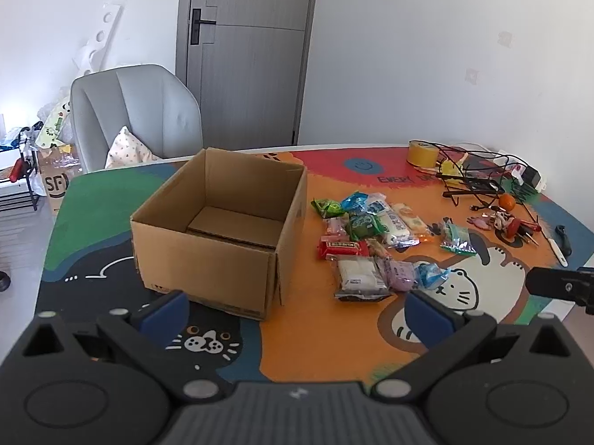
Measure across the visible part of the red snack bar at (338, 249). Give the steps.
Physical size ≈ 7.1 cm
Edges: (318, 249), (367, 249)
Size in the image = 367 - 318 = 49 px
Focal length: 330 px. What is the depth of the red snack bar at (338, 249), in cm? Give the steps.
Depth = focal length × physical size / size in the image = 330 × 7.1 / 49 = 47.8 cm
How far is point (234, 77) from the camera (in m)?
1.992
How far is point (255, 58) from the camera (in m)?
1.982
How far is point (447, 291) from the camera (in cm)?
41.5
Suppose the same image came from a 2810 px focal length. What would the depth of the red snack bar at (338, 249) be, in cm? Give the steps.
Depth = focal length × physical size / size in the image = 2810 × 7.1 / 49 = 407.2 cm
